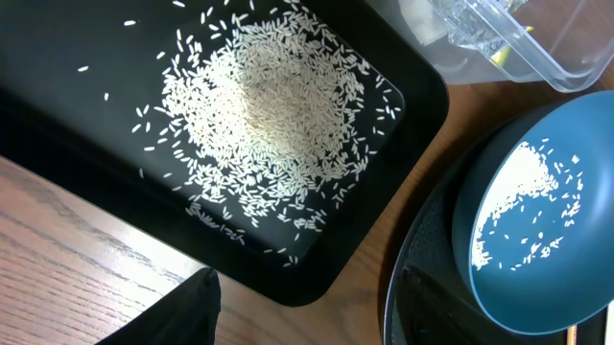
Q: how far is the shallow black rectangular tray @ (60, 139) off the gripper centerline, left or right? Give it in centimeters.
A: 15.9 centimeters to the left.
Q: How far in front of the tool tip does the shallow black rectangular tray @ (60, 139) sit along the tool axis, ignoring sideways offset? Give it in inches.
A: Approx. 4.6 inches.
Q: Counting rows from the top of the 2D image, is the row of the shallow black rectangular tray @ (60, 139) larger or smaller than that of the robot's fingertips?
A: Smaller.
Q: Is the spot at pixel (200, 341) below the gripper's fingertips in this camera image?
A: Yes.
